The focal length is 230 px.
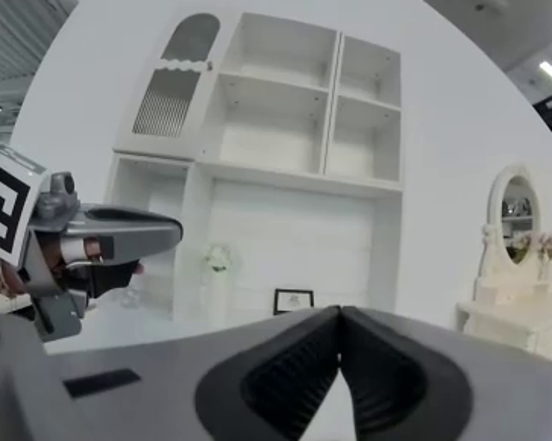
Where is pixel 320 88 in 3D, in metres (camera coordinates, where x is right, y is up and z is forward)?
(0.136, 0.461, 0.712)

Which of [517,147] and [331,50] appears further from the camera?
[517,147]

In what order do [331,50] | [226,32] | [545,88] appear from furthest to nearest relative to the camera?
[545,88] → [331,50] → [226,32]

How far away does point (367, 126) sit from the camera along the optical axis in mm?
887

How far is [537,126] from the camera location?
0.964 m

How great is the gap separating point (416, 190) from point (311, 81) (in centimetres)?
73.2

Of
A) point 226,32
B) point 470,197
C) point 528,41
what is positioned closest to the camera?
point 226,32

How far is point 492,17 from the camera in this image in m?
2.168

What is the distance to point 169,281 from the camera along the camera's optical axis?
907 mm

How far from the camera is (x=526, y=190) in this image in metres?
0.904

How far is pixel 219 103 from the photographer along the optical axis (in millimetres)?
798

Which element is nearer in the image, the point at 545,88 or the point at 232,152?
the point at 232,152

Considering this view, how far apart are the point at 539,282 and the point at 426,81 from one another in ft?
4.787

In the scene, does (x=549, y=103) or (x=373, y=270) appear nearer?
(x=373, y=270)

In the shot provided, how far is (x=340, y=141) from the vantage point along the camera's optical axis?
939 millimetres

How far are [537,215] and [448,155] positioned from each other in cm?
88.0

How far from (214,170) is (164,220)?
1.973 ft

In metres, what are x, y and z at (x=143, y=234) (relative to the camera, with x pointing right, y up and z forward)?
(-0.122, -0.014, 0.209)

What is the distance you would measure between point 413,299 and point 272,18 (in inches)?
54.32

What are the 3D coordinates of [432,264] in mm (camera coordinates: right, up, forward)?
(738, -235, 925)

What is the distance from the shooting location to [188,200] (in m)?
0.707

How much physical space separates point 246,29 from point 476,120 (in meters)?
1.388

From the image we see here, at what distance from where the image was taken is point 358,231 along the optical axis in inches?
37.04
